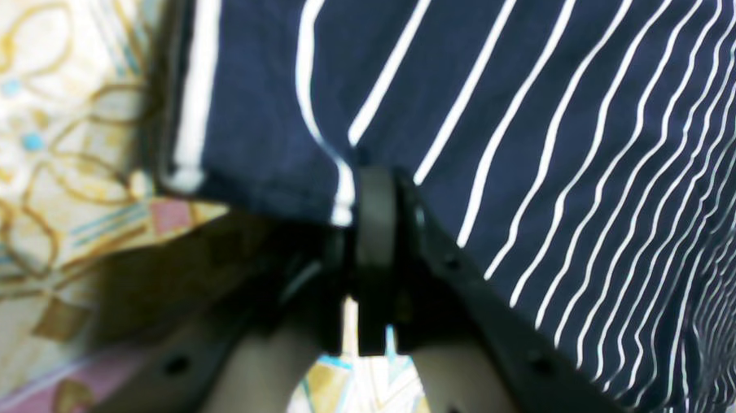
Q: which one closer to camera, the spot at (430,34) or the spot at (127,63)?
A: the spot at (127,63)
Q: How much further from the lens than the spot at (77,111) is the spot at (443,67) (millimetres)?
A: about 45 millimetres
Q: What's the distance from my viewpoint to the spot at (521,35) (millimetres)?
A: about 154 millimetres
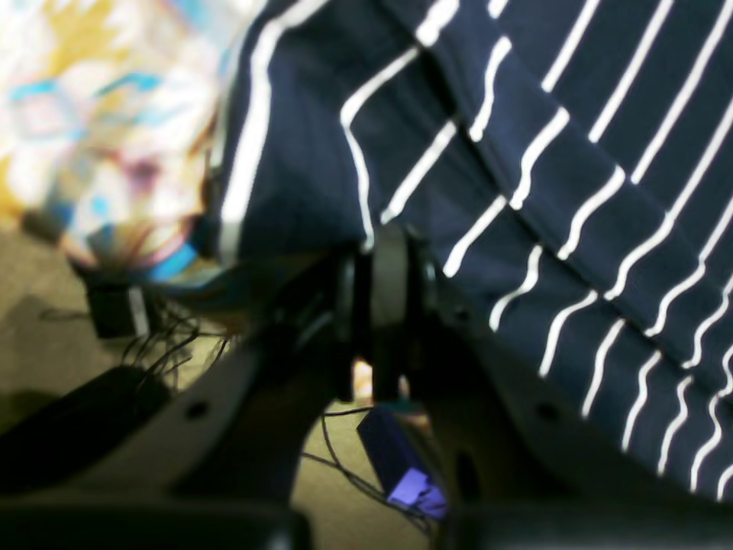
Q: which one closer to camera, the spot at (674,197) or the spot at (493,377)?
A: the spot at (493,377)
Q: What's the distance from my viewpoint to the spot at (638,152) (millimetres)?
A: about 161 millimetres
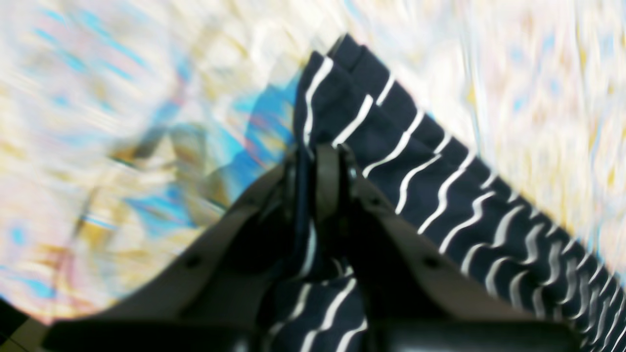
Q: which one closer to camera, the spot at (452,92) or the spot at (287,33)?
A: the spot at (287,33)
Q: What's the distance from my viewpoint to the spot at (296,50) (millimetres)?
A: about 154 millimetres
